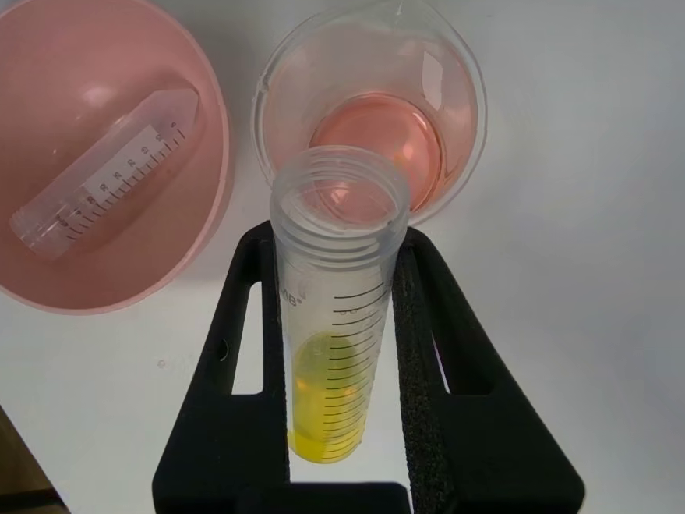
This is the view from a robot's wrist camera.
Pixel (623, 494) is how far from pixel (98, 292) in centimeters? Digits only. Answer: 28.9
is pixel (98, 292) nearer to camera compared to pixel (623, 494)
True or false? Answer: True.
Calculate the distance from pixel (30, 4) to pixel (586, 103). Measure in centimeters. Digits only. Answer: 27.8
Going by depth from the camera, is pixel (30, 4) the nearer one relative to pixel (586, 103)? True or false? Answer: True.
Does the camera see pixel (413, 246) from a shorter distance than pixel (533, 242)? True or false? Answer: True.
Tell me if pixel (584, 331) is beyond 14 cm from the camera. True or false? Answer: True.
